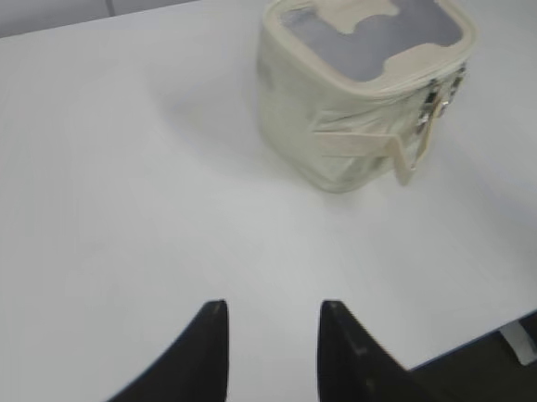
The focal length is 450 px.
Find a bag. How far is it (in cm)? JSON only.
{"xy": [360, 74], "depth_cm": 36.5}
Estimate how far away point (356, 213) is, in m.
0.45
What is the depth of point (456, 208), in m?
0.46
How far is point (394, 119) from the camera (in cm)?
39.3
